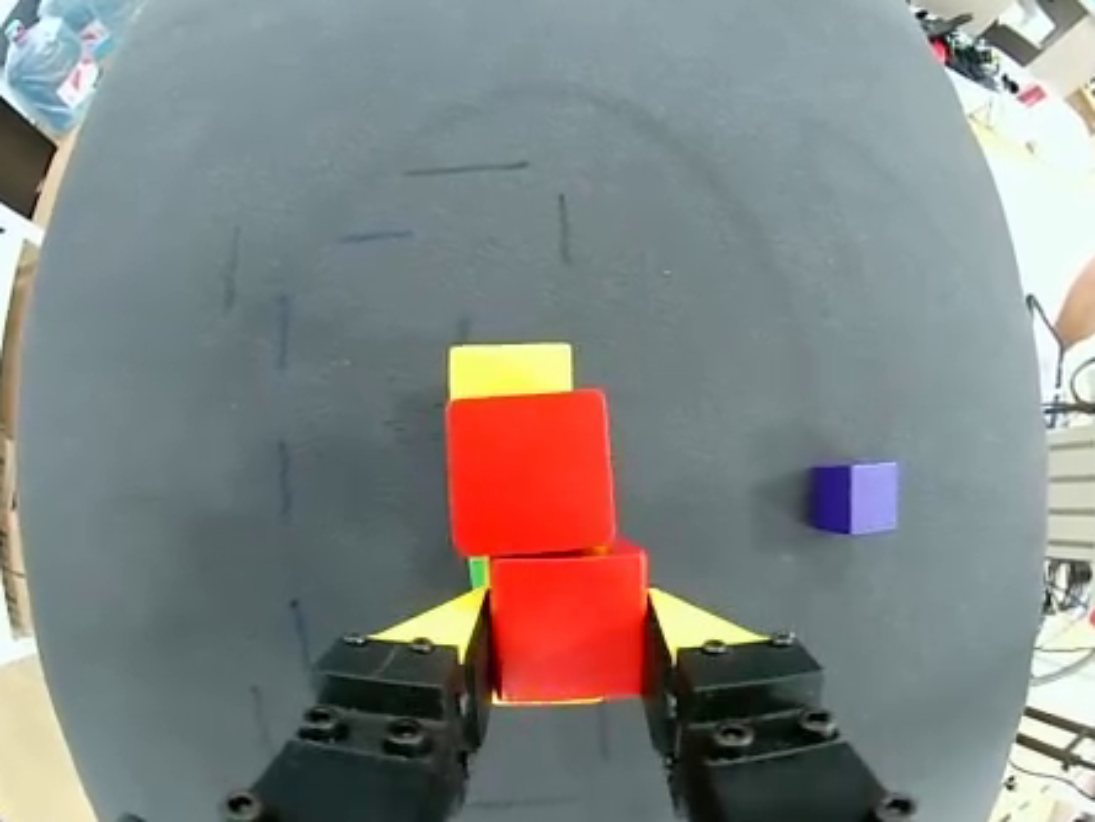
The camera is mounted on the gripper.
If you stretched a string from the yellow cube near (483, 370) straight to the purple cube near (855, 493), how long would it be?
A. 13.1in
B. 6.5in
B

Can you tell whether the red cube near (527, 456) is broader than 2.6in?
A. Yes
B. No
B

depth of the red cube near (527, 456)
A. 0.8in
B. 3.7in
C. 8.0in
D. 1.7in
B

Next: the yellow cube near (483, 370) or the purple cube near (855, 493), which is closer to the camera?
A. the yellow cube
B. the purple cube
A

